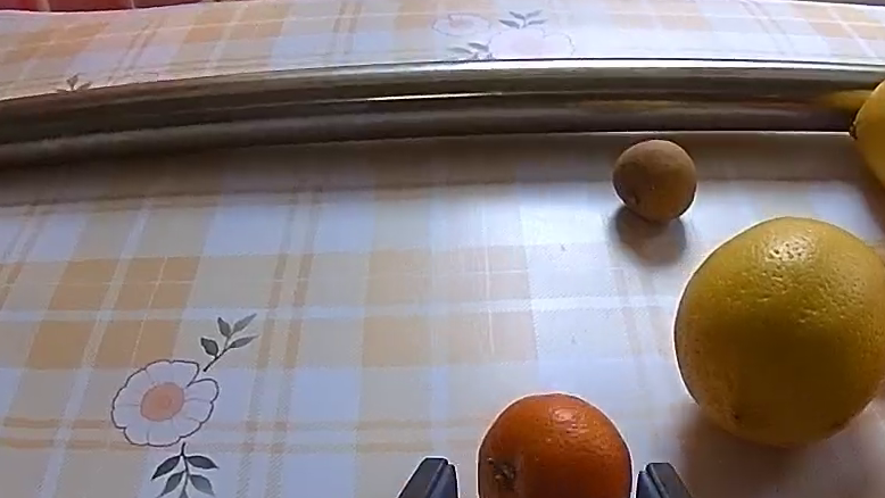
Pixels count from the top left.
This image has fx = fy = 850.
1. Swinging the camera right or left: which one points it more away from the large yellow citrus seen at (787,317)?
left
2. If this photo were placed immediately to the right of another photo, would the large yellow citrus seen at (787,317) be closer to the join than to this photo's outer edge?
no
